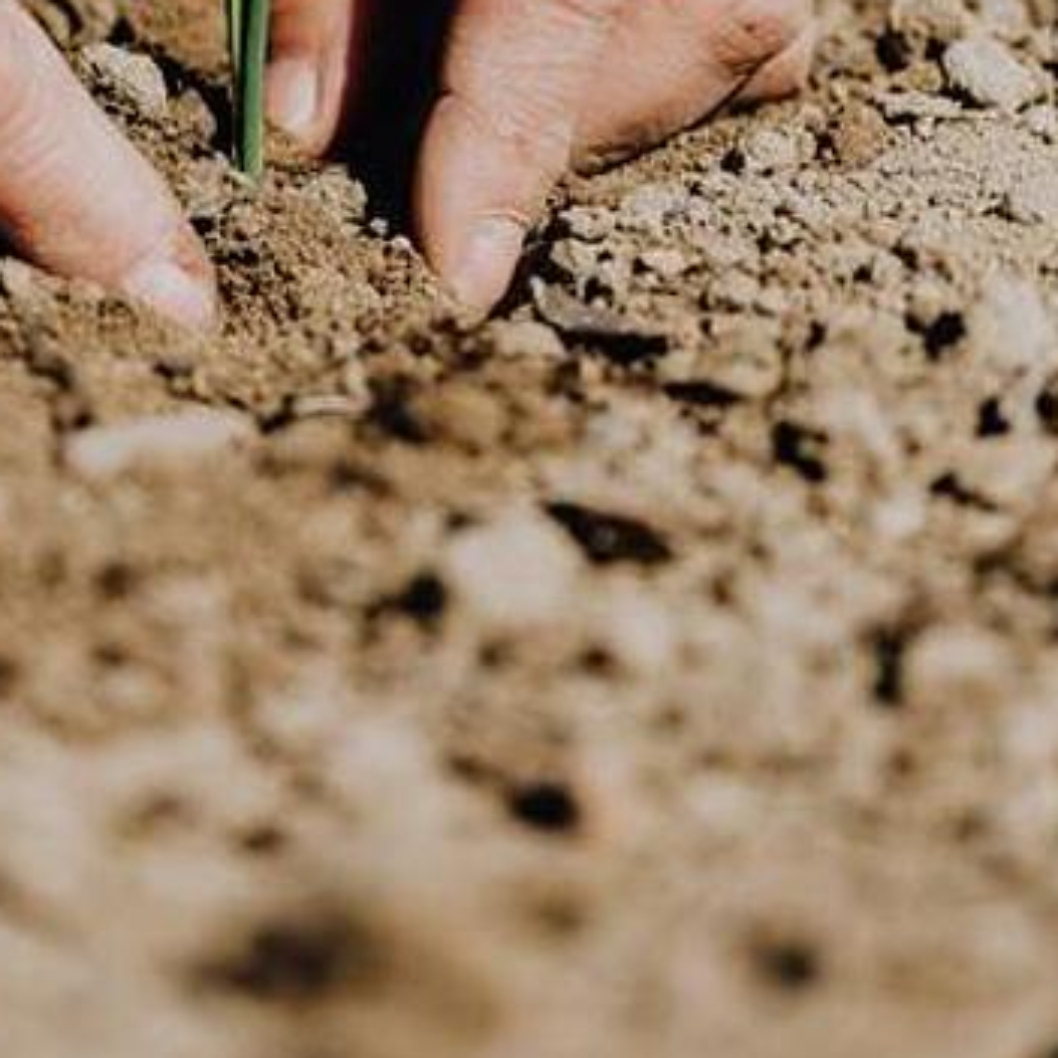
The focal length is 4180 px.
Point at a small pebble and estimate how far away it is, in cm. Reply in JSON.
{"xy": [155, 441], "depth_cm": 46.9}
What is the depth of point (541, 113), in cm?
52.1
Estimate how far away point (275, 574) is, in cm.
45.0
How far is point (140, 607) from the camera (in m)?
0.443
